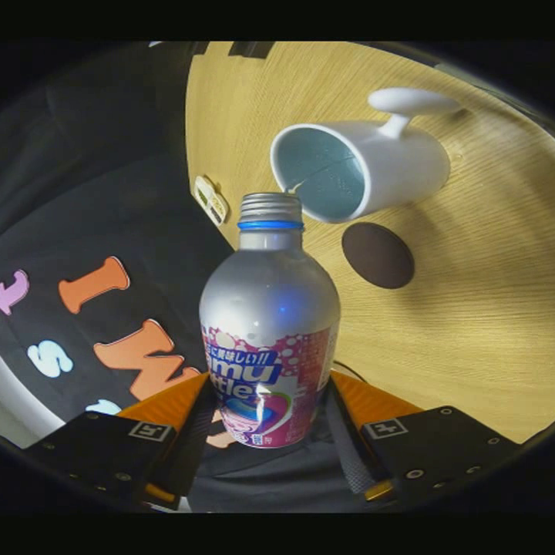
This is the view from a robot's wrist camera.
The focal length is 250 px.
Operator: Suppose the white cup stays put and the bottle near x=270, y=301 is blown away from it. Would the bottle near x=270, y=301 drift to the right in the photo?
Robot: no
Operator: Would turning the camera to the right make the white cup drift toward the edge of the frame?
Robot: no
